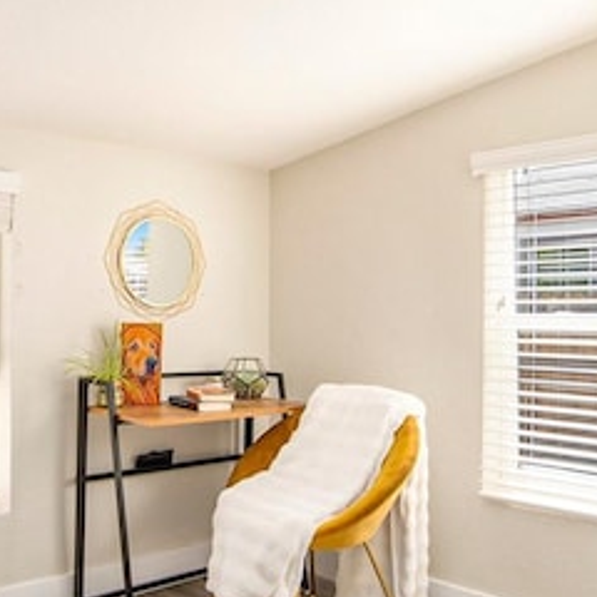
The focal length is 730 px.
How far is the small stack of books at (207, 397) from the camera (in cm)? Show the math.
Opposite edges: (188, 398), (234, 396)
True size: about 20.3 cm
Size in pixels = sqrt((234 - 188)^2 + (398 - 396)^2) = 46 px
Distance from the camera = focal length * true size / size in pixels = 730 * 20.3 / 46 = 322.2 cm
